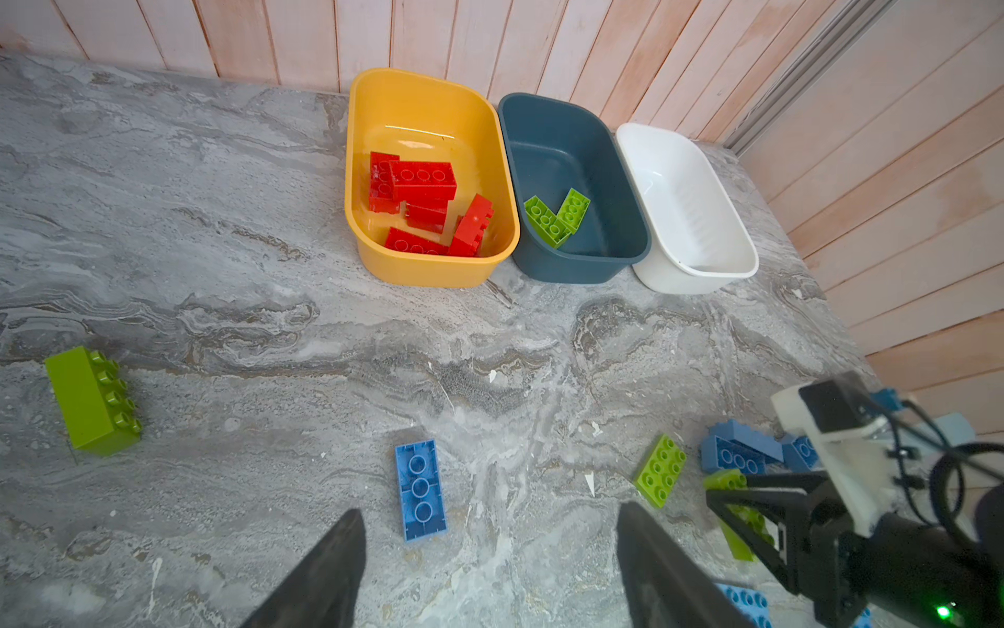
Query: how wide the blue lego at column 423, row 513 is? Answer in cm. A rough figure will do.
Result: ~3 cm
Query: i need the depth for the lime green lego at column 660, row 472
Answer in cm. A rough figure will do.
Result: ~34 cm
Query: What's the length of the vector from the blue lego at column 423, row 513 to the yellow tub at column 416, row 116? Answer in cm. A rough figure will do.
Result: ~41 cm
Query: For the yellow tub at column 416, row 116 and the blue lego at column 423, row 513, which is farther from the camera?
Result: the yellow tub
